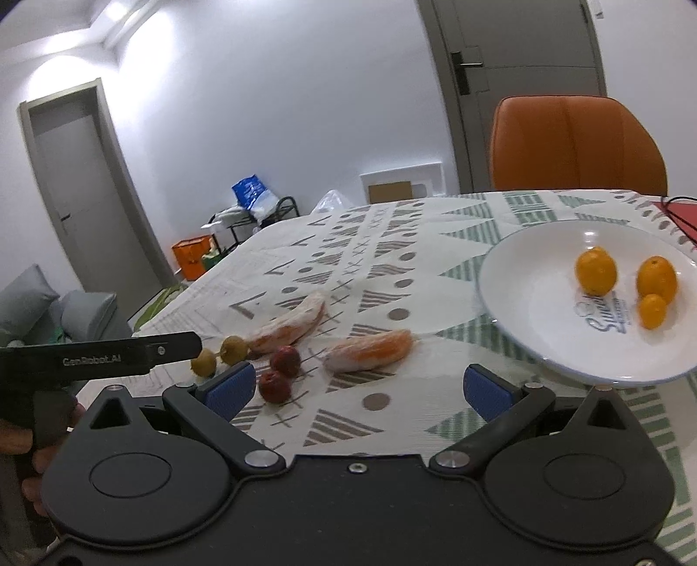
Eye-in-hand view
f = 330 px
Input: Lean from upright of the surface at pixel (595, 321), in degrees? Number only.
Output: 90
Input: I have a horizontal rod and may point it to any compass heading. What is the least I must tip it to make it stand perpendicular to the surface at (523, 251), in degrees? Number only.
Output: 50
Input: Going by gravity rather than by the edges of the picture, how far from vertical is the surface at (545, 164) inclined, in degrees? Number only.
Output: 21
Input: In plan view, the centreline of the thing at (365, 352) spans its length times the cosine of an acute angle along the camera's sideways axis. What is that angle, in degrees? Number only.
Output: 3
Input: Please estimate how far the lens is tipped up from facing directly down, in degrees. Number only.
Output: 61
